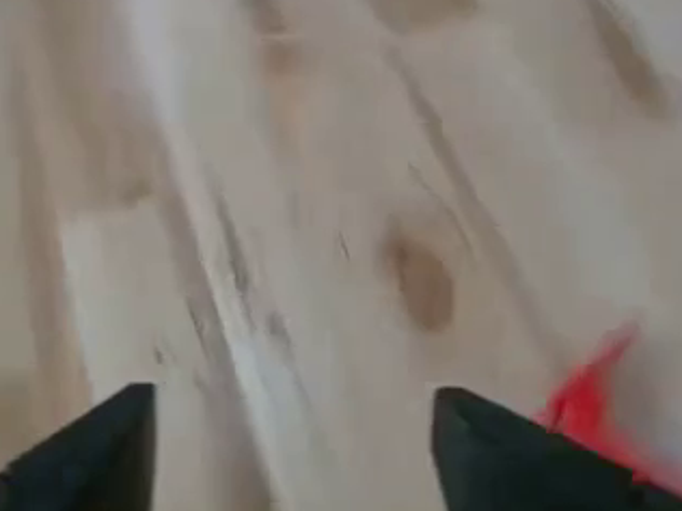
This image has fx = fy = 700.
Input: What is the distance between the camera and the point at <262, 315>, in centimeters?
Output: About 22.0 centimeters.
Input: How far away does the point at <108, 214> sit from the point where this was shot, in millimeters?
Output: About 234 millimeters.
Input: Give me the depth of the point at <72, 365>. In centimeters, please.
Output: About 20.7 centimeters.
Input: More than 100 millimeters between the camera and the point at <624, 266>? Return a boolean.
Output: True
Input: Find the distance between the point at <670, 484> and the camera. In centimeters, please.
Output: About 20.4 centimeters.
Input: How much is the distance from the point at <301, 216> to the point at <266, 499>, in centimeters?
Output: About 9.4 centimeters.
